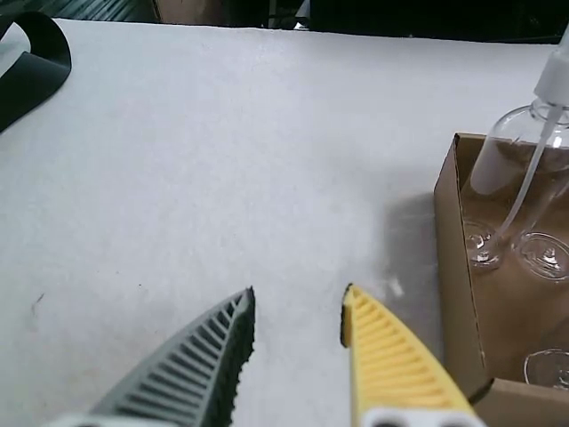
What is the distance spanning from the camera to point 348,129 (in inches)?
12.87

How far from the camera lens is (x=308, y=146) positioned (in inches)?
12.41

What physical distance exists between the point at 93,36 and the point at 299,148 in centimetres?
29.2

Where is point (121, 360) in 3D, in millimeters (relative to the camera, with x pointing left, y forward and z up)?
(86, 211, -76)

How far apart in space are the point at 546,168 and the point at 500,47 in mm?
282

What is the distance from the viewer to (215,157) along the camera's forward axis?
308mm

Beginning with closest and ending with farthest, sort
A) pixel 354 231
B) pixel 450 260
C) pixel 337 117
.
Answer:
pixel 450 260
pixel 354 231
pixel 337 117

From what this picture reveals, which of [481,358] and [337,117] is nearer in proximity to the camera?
[481,358]

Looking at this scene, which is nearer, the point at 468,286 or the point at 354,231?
the point at 468,286

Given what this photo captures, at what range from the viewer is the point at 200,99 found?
35.9 cm

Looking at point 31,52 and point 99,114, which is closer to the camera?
point 99,114

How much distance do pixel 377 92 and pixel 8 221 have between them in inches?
12.05

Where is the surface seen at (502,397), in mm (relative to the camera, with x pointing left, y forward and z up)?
(-83, 153, -70)

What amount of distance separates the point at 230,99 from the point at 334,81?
3.85 inches

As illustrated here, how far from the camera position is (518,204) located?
0.200 meters

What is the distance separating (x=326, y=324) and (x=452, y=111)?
223mm

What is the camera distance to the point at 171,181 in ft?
0.959

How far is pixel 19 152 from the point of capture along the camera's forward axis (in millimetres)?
318

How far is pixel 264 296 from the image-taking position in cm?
23.1

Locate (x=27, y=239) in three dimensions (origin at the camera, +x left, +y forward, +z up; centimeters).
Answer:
(16.8, 26.2, -1.7)

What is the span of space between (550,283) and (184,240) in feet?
0.732

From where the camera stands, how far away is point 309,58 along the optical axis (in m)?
0.400

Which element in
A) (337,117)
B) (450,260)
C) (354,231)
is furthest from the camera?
(337,117)
